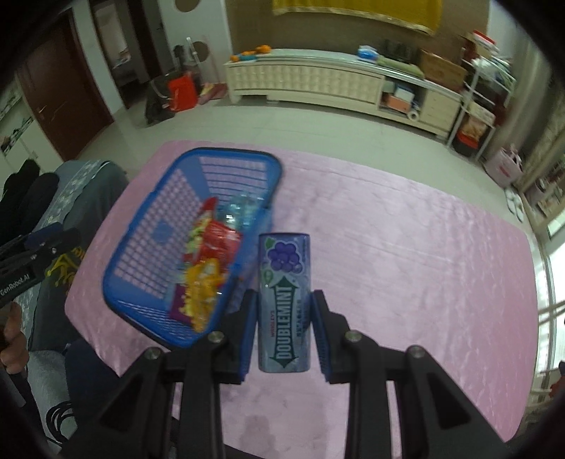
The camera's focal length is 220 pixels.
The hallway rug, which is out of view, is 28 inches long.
<question>Compare the spot at pixel (x=232, y=189) with the spot at pixel (x=383, y=69): which one is closer to the camera?</question>
<answer>The spot at pixel (x=232, y=189).</answer>
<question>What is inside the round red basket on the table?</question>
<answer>The basket is blue and rectangular, not round and red, and it holds some colourful packages.</answer>
<question>Measure the straight-line distance from the point at (x=284, y=282) to the spot at pixel (x=264, y=121).</question>
<answer>~143.0cm.</answer>
<question>The spot at pixel (x=316, y=76) or the point at (x=284, y=282): which one is nearer the camera?</question>
<answer>The point at (x=284, y=282).</answer>
<question>If I'm looking through this camera, how far away is the spot at pixel (x=233, y=227)?</question>
<answer>~29.1cm.</answer>
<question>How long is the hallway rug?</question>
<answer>28 inches</answer>
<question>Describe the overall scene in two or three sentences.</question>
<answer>A robotic gripper reaches over a pale pink tabletop in a room, holding an upright bottle. A plastic basket with colourful packages inside sits on the left of the table. Behind it are a pale floor, a long low cabinet by the far wall and a shelf unit on the right.</answer>
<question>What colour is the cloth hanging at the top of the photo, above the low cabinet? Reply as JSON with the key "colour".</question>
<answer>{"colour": "yellow"}</answer>
